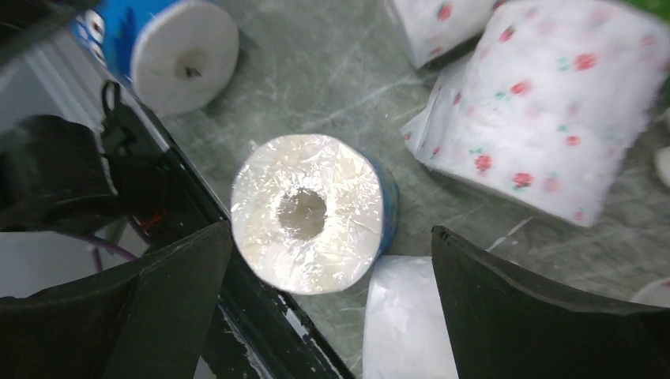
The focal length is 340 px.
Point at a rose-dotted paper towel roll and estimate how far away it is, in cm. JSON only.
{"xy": [531, 132], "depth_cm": 18.9}
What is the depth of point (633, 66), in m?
0.180
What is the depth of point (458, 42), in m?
0.242
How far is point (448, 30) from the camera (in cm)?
23.1
